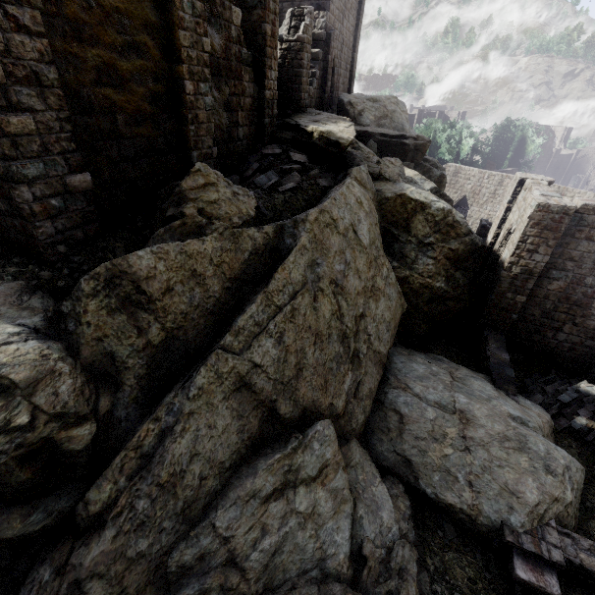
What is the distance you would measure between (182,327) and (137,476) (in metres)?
2.57

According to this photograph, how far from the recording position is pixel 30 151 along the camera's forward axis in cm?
509

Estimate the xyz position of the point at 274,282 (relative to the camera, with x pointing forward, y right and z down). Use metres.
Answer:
(7.46, -0.56, -0.36)

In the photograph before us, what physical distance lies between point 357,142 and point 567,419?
15.8 m

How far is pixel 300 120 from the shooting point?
15.2 metres

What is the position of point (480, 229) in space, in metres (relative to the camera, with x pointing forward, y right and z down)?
(22.06, 12.69, -4.73)

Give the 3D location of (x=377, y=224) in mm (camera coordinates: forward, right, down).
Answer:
(11969, 3017, -2765)

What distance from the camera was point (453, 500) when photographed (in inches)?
337

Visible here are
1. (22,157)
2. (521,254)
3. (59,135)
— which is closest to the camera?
(22,157)

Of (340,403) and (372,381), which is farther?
(372,381)

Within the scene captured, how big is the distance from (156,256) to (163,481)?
12.2 feet

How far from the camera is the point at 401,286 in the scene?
13.4 metres

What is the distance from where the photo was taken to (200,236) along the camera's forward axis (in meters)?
6.75

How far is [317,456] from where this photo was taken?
7.00 m

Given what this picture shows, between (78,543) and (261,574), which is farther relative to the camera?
(261,574)

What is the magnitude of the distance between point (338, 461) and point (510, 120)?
61.7m

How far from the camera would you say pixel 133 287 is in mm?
5380

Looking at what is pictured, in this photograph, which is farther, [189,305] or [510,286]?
[510,286]

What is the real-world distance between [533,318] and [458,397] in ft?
24.3

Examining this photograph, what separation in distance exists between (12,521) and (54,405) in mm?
1451

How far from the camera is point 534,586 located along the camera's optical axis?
7.10 metres

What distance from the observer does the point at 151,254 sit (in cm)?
563

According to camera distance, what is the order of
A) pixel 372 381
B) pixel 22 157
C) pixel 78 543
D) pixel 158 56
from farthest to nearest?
pixel 372 381
pixel 158 56
pixel 22 157
pixel 78 543
